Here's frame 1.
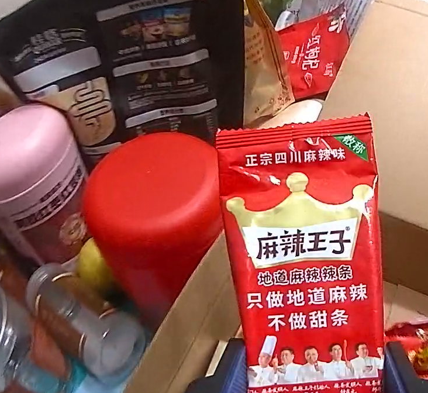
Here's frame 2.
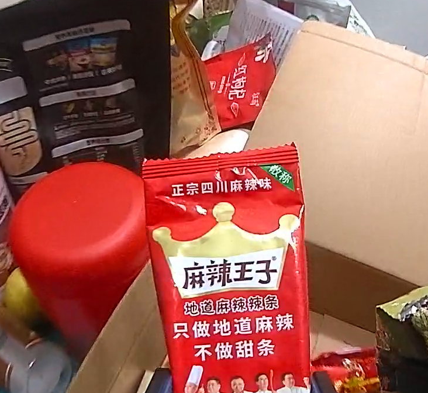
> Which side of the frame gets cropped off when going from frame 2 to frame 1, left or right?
right
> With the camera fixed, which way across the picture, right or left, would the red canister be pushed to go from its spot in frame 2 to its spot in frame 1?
right
